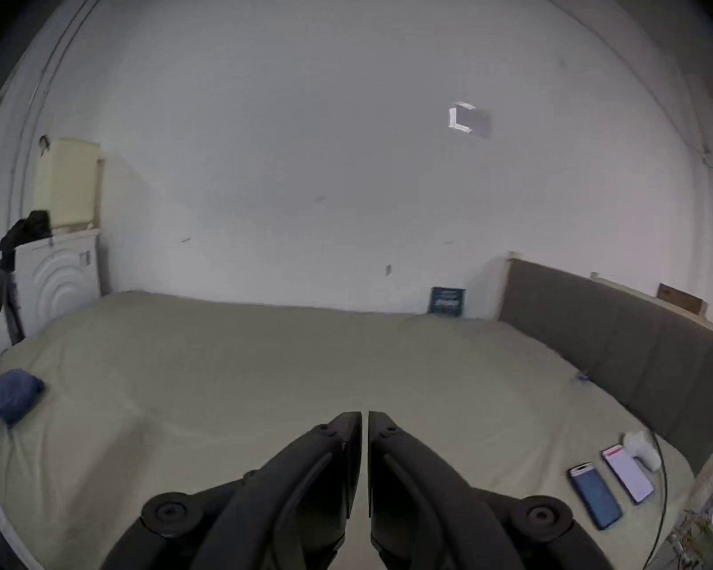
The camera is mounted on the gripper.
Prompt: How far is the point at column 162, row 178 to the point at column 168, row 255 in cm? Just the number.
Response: 39.6

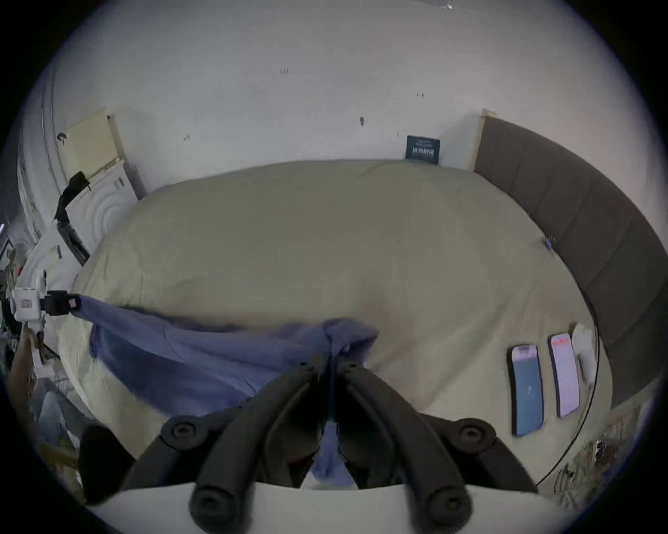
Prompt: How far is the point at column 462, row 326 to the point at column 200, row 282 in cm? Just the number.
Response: 48.8

